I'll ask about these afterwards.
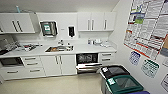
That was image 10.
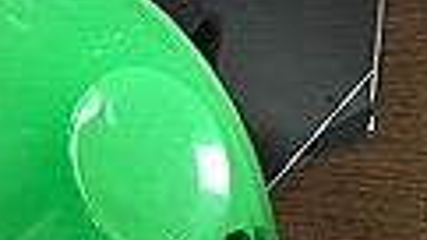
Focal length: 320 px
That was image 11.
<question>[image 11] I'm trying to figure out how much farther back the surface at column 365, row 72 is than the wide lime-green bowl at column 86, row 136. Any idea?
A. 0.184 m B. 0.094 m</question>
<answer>A</answer>
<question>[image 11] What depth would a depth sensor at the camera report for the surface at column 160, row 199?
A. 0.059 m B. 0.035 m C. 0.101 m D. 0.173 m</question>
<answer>D</answer>
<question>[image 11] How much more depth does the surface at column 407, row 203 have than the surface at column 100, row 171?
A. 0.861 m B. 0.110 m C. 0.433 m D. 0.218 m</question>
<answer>C</answer>
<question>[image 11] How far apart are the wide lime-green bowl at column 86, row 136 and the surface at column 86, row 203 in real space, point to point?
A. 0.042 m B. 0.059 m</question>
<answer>A</answer>
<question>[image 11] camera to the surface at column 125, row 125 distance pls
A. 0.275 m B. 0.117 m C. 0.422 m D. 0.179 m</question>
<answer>D</answer>
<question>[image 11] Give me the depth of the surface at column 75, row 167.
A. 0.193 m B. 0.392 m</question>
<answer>A</answer>
